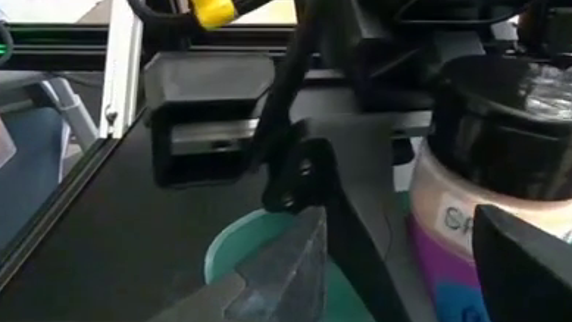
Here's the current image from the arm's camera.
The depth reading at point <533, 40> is 39.9 centimeters.
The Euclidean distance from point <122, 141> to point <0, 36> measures 26.2 centimeters.
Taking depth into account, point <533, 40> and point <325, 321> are 31.5 centimeters apart.
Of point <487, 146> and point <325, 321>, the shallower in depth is point <487, 146>.
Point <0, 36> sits 55.5 centimeters from the camera.
